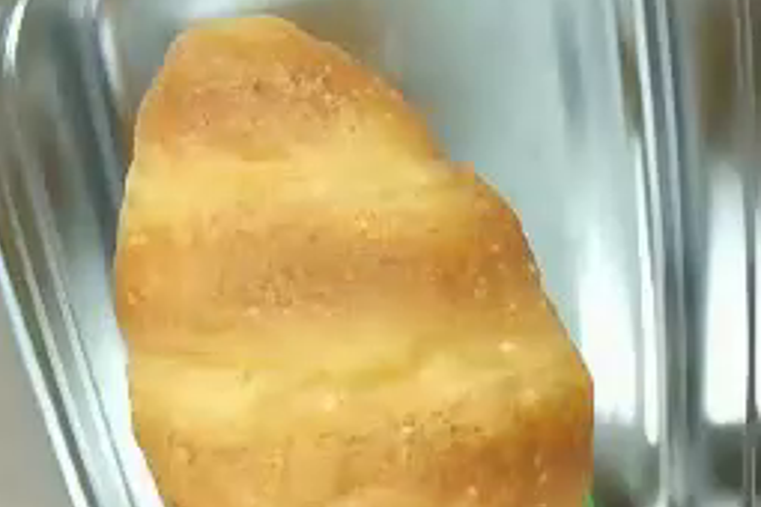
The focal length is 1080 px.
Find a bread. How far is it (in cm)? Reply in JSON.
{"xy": [347, 362], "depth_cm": 10.5}
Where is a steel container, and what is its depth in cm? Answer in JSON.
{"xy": [702, 93], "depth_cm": 18.9}
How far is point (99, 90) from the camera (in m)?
0.197
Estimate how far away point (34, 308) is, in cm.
16.1
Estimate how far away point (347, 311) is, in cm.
10.5
